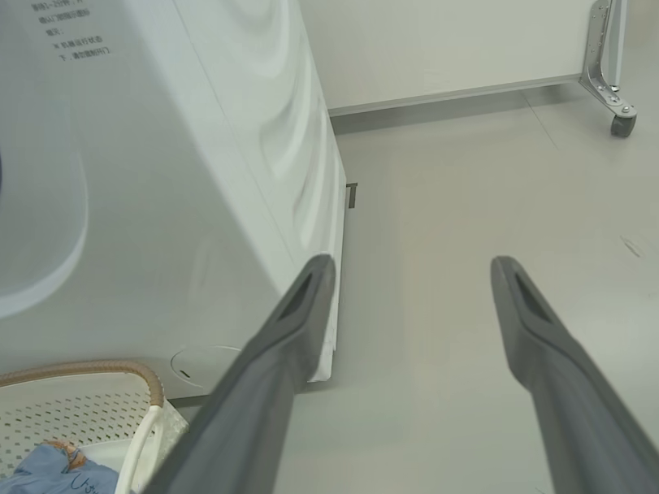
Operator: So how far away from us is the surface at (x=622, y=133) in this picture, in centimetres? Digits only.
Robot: 66.9
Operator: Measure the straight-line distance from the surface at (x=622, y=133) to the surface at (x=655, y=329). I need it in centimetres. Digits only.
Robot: 44.2
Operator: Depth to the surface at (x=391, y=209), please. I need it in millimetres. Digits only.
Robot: 687
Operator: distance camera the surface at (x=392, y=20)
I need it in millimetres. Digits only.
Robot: 703
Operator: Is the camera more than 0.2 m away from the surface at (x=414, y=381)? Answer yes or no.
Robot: Yes
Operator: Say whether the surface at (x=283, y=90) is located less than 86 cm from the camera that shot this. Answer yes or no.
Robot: Yes
